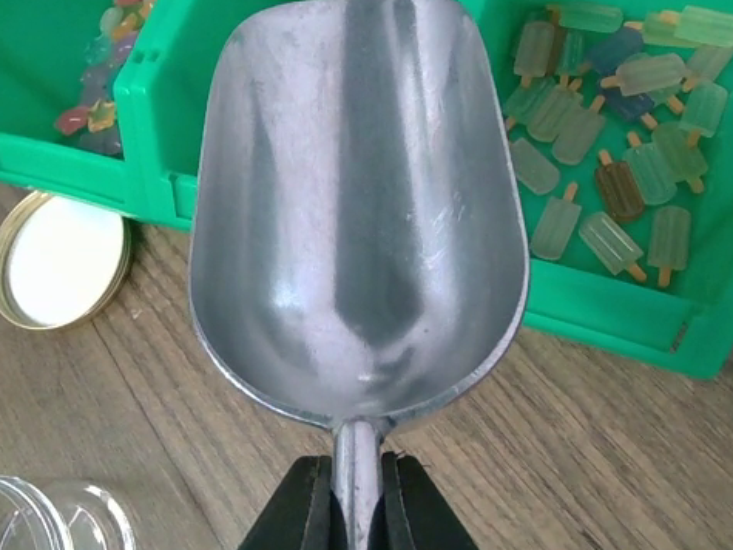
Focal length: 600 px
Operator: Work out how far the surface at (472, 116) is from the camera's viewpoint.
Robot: Roughly 12.2 cm
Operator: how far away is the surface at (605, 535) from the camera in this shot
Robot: Roughly 23.0 cm
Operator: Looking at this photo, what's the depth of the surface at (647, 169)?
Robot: Roughly 26.5 cm
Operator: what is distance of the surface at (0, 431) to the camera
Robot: Roughly 30.1 cm
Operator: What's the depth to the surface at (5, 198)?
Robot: Roughly 35.0 cm
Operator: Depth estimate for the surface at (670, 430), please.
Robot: Roughly 23.7 cm
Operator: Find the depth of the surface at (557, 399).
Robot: Roughly 24.9 cm
